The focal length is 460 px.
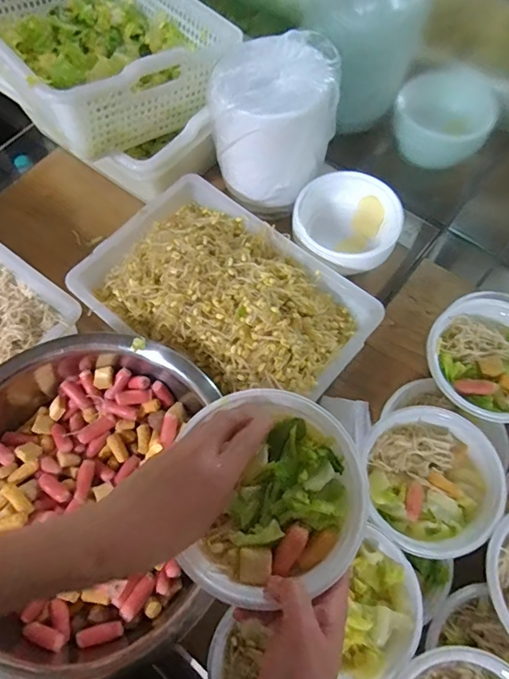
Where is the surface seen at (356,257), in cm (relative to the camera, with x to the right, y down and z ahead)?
(15.4, -12.3, 70.1)

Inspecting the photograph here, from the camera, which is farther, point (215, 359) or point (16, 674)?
point (215, 359)

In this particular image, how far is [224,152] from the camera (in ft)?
2.306

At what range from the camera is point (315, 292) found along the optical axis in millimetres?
666

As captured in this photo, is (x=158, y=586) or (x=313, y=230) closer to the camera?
(x=158, y=586)

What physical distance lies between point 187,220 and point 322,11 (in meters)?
0.377

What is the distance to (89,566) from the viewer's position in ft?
0.943

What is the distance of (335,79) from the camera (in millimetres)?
644

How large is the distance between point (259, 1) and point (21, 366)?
29.61 inches

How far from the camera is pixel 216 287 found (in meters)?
0.643

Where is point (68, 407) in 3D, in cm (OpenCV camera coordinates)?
(-25.5, 9.2, 63.5)

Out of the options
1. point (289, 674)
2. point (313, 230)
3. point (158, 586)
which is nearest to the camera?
point (289, 674)

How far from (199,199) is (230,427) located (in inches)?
20.58

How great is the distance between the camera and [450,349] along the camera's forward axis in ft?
1.990

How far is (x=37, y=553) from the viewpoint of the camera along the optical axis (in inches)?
10.95

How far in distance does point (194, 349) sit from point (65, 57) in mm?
541

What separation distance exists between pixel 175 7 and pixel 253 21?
164 mm

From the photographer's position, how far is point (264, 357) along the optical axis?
1.954 ft

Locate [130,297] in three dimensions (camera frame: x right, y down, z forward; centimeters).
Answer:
(-17.9, -6.1, 67.4)

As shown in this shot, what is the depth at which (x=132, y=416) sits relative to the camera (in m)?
0.624

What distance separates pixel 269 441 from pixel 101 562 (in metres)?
0.165

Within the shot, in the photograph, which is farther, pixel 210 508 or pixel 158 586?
pixel 158 586

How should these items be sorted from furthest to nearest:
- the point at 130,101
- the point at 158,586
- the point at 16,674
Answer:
the point at 130,101 > the point at 158,586 > the point at 16,674
